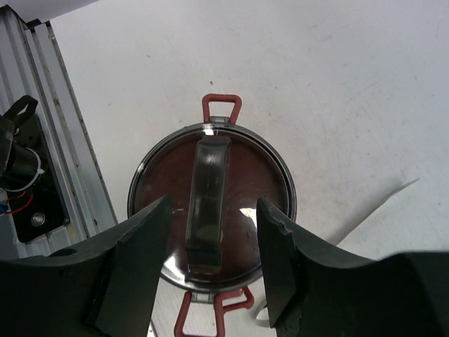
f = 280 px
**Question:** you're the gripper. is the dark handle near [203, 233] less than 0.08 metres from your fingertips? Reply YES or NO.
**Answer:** YES

